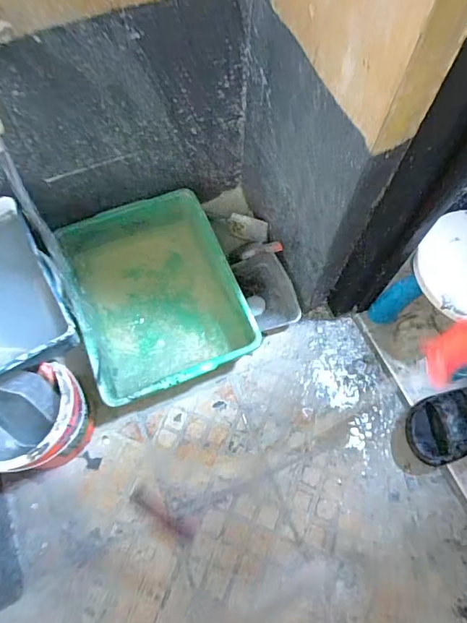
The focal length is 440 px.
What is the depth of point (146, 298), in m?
0.845
